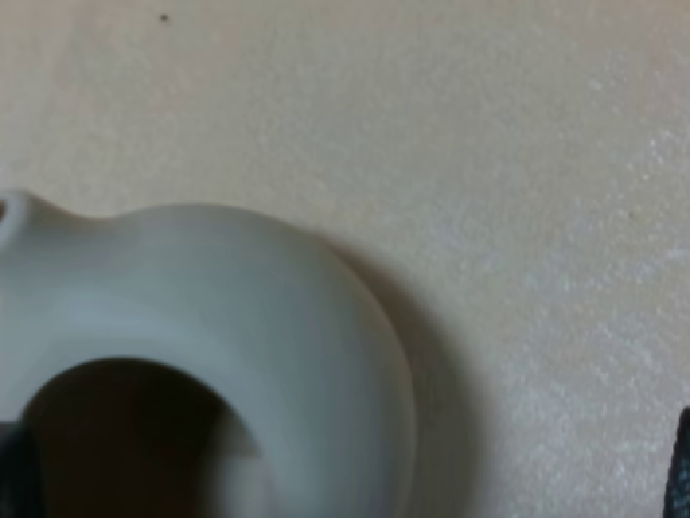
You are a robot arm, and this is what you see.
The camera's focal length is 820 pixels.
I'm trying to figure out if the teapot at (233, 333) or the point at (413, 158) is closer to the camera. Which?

teapot at (233, 333)

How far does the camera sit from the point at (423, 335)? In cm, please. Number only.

18.4

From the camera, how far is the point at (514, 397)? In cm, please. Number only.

18.4

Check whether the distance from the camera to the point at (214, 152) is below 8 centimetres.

No.

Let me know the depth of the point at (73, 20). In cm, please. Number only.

18.3

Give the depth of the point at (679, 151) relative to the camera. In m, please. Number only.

0.168

